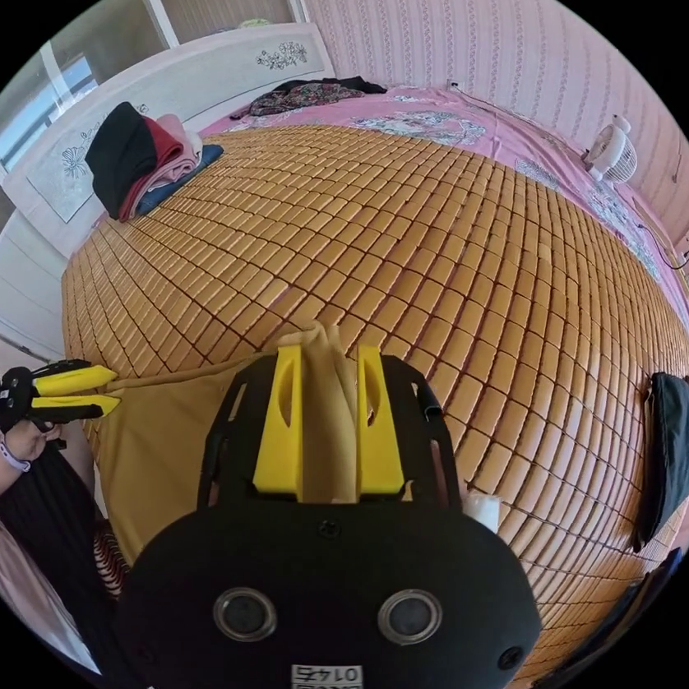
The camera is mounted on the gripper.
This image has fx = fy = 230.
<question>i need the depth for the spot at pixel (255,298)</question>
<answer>21.8 cm</answer>
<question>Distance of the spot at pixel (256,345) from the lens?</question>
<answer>19.6 cm</answer>
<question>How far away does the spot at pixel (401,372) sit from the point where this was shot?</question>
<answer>9.5 cm</answer>
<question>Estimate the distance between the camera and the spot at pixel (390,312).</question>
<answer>20.0 cm</answer>
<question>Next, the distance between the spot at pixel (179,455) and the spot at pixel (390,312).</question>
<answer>22.9 cm</answer>
